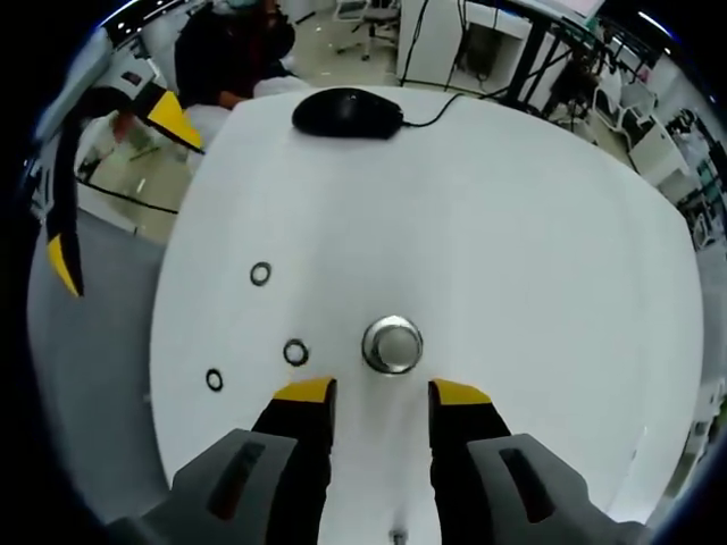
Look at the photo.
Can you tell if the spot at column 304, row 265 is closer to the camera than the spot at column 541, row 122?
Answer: yes
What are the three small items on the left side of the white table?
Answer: They are small dark rings.
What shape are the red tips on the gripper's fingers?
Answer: The tips of the gripper's fingers are yellow, not red.
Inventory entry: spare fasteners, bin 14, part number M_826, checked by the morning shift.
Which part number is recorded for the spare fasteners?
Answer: M_826
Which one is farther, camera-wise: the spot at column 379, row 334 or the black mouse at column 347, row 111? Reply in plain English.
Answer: The black mouse at column 347, row 111 is deeper.
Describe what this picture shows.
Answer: A wide-angle view looks down on a white table holding a few small items, with black and yellow gripper fingers reaching in and a busy room with chairs and equipment behind.
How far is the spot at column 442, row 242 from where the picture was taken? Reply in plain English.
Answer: I'd estimate 17.4 centimetres.
